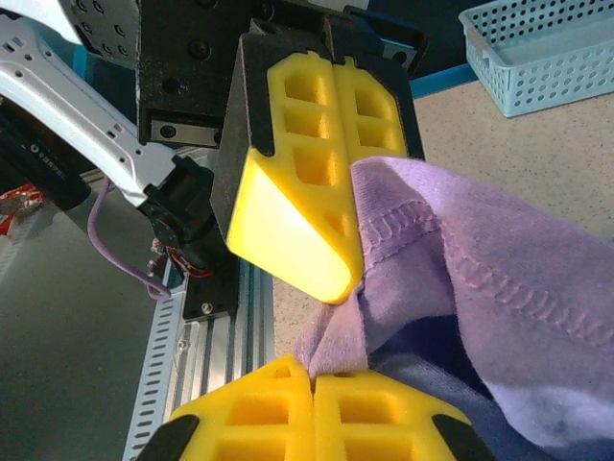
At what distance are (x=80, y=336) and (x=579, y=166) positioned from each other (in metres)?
0.68

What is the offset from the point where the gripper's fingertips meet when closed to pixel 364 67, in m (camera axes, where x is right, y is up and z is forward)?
(0.015, 0.083, 0.016)

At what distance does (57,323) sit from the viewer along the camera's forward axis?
53.7cm

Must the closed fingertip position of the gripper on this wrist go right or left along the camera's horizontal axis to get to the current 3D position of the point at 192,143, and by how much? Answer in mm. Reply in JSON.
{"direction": "left", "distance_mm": 46}

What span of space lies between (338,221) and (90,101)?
1.238ft

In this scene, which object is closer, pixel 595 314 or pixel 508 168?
pixel 595 314

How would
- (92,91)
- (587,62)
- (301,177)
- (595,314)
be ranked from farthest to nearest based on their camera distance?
(587,62)
(92,91)
(301,177)
(595,314)

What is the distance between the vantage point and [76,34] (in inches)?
8.63

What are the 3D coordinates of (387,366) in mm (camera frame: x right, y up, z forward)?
(18, -30, 87)

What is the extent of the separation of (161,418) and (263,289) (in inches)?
6.94

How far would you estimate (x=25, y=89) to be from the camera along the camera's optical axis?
339 millimetres

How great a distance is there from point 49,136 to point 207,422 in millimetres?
758

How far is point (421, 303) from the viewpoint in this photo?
83 mm

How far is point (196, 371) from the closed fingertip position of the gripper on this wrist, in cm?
36.8

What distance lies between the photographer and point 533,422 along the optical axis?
0.260ft

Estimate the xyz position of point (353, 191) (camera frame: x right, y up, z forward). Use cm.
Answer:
(1.1, 1.0, 9.0)

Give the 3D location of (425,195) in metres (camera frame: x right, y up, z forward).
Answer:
(0.025, 0.008, 0.079)

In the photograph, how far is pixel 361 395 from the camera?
0.07 m

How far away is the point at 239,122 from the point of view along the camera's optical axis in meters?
0.09

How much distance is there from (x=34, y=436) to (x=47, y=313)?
18.7cm

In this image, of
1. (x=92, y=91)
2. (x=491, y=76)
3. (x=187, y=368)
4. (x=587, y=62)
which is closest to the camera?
(x=92, y=91)

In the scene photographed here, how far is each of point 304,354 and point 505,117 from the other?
0.57 metres

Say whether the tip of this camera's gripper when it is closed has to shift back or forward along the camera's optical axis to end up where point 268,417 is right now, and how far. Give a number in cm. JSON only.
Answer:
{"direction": "back", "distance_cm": 2.0}

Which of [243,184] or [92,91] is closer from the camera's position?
[243,184]

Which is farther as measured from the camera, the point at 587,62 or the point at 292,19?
the point at 587,62

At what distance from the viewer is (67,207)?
2.332 feet

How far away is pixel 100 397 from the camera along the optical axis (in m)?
0.44
